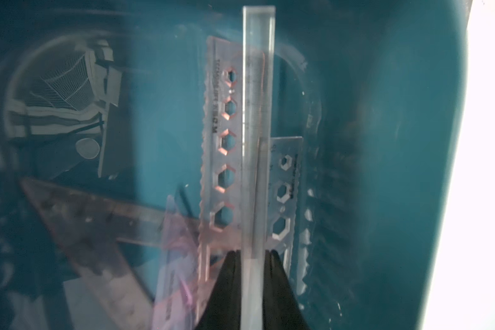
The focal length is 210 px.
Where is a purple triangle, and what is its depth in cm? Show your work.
Location: (174, 255)
Edges: (159, 267), (197, 270)
Size in the image = √((197 − 159)² + (270 − 267)²) = 38 px
Physical size ≈ 1.8 cm
Distance = focal length × physical size ÷ size in the image = 210 × 1.8 ÷ 38 = 9.9 cm
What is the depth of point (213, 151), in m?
0.100
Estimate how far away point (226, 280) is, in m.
0.077
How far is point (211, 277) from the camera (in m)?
0.108
